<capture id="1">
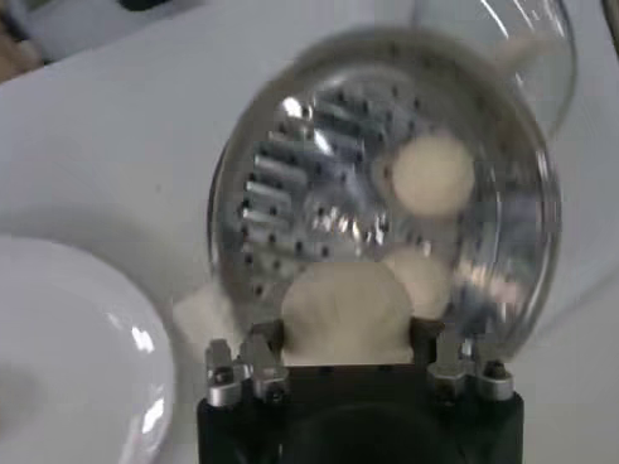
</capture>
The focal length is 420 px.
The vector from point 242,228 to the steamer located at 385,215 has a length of 5.2 inches.
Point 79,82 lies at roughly 17.9 inches from the camera.
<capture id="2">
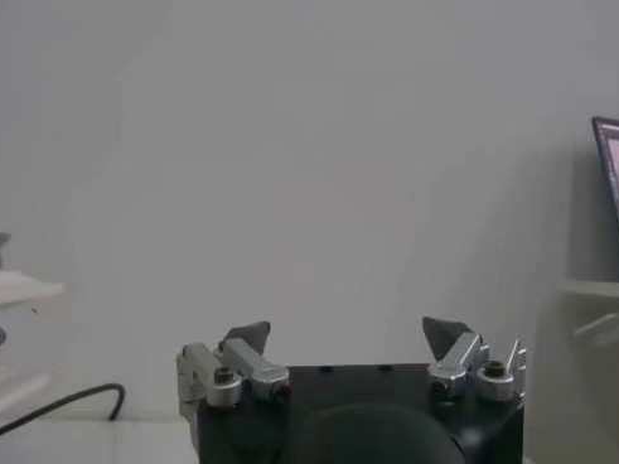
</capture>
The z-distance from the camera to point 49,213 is 21.8 inches.
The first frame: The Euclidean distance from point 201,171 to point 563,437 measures 27.5 inches.
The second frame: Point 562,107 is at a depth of 25.8 inches.
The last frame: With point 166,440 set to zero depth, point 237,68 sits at 4.3 inches.
